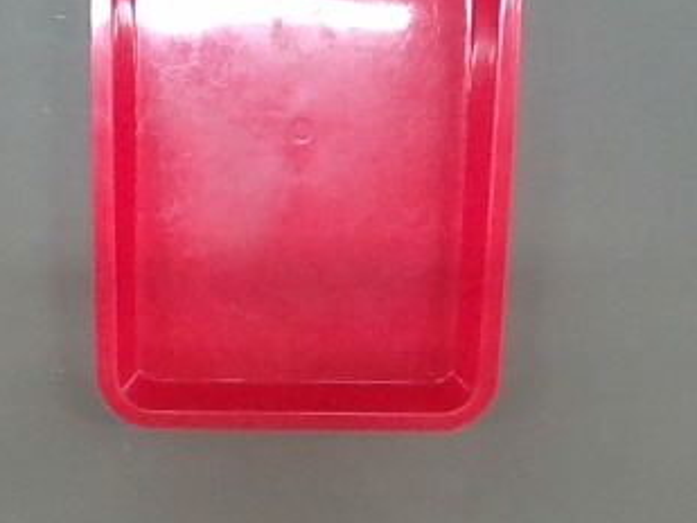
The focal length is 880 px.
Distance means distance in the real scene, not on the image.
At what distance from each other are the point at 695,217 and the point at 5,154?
0.465 metres

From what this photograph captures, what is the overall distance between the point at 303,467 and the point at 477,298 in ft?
0.558

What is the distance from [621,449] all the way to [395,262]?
0.212 meters

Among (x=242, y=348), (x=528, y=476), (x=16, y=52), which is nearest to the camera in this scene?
(x=16, y=52)

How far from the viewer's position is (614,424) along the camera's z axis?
2.091ft

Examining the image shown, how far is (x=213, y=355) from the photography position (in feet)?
1.953

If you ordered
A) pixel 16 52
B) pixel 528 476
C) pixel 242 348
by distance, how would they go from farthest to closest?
pixel 528 476
pixel 242 348
pixel 16 52

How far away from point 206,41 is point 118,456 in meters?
0.292

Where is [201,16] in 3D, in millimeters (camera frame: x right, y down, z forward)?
(-95, -158, 554)

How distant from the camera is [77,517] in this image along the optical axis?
60.7cm

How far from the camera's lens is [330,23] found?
1.849 ft

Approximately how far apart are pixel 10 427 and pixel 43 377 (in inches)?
1.74

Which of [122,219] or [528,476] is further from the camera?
[528,476]

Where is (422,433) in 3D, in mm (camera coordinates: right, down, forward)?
(50, 121, 623)

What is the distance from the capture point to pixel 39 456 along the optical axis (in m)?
0.596

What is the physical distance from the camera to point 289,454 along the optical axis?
0.616 metres

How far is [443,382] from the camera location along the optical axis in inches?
24.15

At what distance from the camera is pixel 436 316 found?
60.9 centimetres

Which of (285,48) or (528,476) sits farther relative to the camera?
(528,476)

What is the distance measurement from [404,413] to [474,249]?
0.118 meters

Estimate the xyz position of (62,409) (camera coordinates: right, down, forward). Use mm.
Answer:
(-200, 103, 591)

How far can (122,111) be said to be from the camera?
1.773 ft
